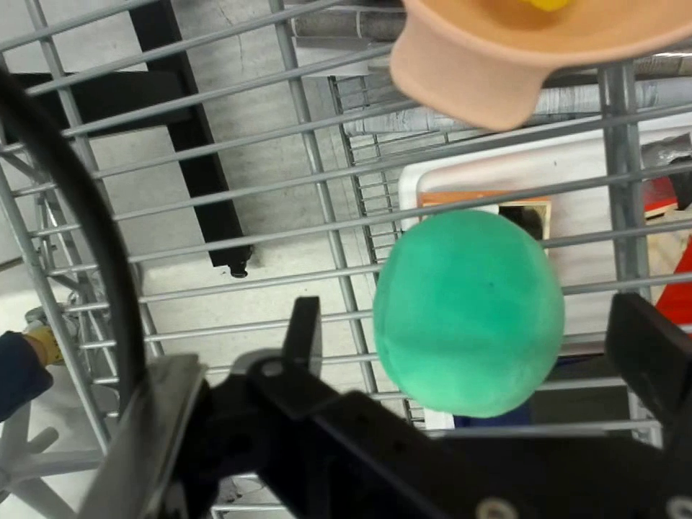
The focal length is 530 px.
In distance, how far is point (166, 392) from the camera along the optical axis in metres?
0.108

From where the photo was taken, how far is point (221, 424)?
0.361 feet

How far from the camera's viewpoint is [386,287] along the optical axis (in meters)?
0.177

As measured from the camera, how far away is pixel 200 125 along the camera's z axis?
92.5cm

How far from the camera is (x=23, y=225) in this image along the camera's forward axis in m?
0.262

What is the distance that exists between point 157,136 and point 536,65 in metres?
0.985

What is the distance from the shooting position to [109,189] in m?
1.080

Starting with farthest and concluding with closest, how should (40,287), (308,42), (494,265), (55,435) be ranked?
(55,435)
(308,42)
(40,287)
(494,265)

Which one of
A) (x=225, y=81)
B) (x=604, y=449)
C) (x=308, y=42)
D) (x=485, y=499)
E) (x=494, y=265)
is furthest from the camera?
(x=225, y=81)

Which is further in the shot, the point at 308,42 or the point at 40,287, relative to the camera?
the point at 308,42

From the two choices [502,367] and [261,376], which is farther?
[502,367]

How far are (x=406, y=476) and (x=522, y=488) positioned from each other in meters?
0.018

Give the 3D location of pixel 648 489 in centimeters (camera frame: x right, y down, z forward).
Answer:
(4.7, 3.5, 7.9)

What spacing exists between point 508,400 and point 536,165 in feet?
1.512

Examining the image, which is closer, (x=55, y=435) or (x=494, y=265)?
(x=494, y=265)

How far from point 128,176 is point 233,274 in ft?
0.946

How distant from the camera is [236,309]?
1.110 metres

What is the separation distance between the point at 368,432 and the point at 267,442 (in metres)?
0.036

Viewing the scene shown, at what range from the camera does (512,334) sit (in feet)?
0.518

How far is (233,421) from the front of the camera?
111 millimetres

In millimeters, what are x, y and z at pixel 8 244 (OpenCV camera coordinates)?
(-761, -33, 1239)

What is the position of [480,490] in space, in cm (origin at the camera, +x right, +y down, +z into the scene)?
(1.9, 3.2, 7.3)
